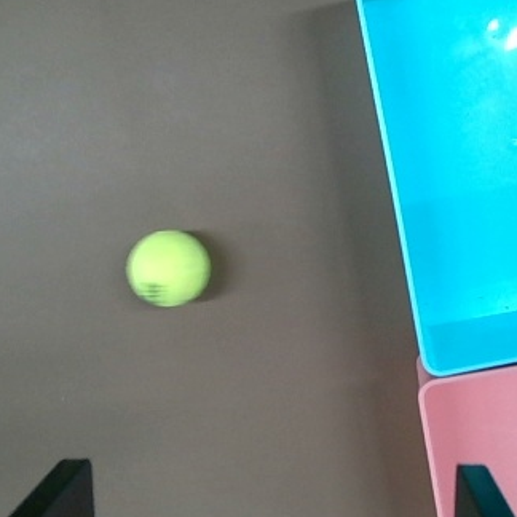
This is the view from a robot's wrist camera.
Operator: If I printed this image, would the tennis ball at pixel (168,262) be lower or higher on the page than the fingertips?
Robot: higher
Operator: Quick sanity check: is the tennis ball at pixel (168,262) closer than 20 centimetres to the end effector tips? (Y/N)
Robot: N
